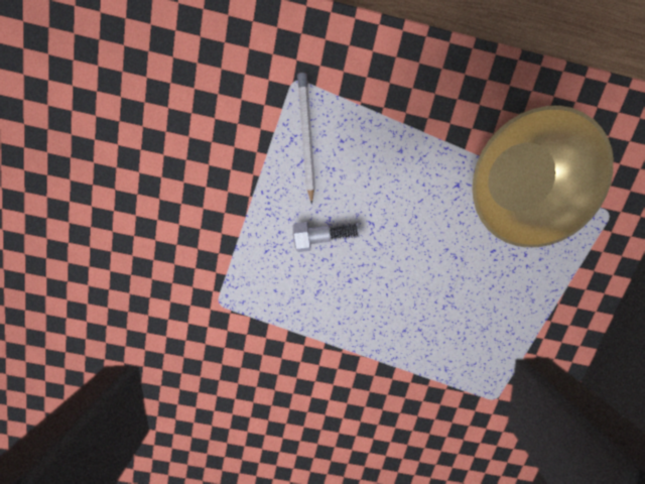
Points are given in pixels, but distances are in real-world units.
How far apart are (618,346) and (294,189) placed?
589 mm

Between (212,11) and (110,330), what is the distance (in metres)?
0.33

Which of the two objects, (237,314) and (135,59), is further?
(237,314)

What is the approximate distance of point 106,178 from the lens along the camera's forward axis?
1.048 feet

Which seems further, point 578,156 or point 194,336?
point 194,336

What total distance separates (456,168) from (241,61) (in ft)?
0.71

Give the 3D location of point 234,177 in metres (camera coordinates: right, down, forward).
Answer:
(-0.084, -0.061, 0.320)

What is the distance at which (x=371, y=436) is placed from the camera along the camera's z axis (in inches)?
15.70

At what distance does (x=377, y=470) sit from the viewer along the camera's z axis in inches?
16.22

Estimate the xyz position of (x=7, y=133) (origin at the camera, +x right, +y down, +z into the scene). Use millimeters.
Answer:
(-288, -99, 308)

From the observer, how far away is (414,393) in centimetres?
38.4

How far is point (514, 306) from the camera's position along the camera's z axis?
0.36m

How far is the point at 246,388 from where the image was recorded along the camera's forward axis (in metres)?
0.38

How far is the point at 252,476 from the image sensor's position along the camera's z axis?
413mm

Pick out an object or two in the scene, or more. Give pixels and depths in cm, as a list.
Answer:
- bowl [542,176]: 31.7 cm
- bolt [320,234]: 31.4 cm
- pencil [306,133]: 30.2 cm

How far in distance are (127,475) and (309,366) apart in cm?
27.1

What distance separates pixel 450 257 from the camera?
34.2 cm

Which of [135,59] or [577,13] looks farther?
[577,13]
